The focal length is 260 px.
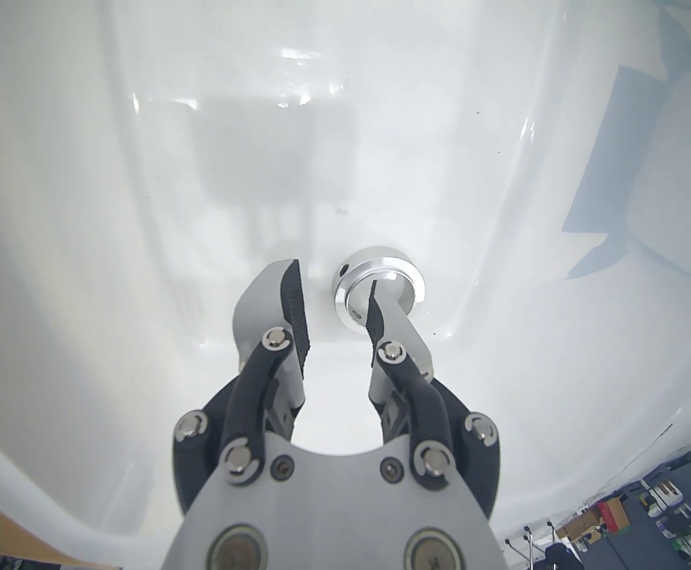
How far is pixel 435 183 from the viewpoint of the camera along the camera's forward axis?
12.4 centimetres

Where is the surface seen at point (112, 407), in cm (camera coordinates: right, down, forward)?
(-15.6, 8.3, 17.0)

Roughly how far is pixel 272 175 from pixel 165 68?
0.175 ft

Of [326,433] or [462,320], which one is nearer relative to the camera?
[462,320]

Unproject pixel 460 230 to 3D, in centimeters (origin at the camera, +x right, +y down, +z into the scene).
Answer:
(6.7, -3.1, 13.8)

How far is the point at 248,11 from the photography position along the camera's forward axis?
0.276 feet

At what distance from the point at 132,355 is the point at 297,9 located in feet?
0.626

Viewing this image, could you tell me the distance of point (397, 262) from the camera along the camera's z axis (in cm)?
12.9

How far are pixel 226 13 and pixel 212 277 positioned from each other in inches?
4.22

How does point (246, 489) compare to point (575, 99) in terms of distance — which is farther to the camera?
point (575, 99)

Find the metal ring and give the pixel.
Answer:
(404, 263)

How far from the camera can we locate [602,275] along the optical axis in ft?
0.566

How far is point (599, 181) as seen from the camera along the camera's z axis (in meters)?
0.134

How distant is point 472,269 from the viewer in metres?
0.152

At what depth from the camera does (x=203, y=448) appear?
0.214 ft

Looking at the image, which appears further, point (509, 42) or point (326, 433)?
point (326, 433)

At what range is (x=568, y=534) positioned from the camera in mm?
2928

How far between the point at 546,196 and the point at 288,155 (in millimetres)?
137
